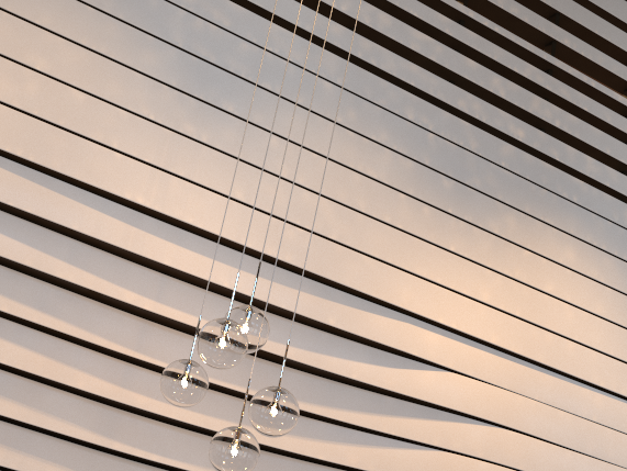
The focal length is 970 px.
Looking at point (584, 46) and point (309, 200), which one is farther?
point (584, 46)

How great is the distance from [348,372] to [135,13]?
68.8 inches

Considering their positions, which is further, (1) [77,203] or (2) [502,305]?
(2) [502,305]

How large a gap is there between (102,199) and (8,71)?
58 centimetres

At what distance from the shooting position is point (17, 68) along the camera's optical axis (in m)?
3.73

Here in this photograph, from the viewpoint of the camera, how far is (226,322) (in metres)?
3.10

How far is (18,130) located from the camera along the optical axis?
3.67 meters

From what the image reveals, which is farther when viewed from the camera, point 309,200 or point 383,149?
point 383,149

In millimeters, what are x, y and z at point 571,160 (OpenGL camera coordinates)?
(1333, 378, -5117)

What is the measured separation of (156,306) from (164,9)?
1235 millimetres

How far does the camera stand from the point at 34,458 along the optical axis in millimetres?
3771

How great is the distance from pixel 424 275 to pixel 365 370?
1.74 feet

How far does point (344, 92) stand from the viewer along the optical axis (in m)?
4.48

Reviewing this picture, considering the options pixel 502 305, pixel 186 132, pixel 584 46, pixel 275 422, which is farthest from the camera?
pixel 584 46

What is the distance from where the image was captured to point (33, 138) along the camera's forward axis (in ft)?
12.1

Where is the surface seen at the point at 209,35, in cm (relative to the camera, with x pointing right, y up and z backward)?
(-44, 84, -420)

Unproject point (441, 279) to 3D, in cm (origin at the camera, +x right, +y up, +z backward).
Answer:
(59, -21, -450)

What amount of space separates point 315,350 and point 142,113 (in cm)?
123

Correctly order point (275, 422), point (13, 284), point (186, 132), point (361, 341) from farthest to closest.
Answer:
point (361, 341), point (186, 132), point (13, 284), point (275, 422)

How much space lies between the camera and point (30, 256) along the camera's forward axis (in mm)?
3669

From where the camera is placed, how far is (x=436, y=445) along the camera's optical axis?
433 cm

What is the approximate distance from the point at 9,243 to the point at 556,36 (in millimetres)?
3183

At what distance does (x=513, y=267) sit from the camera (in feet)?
15.5
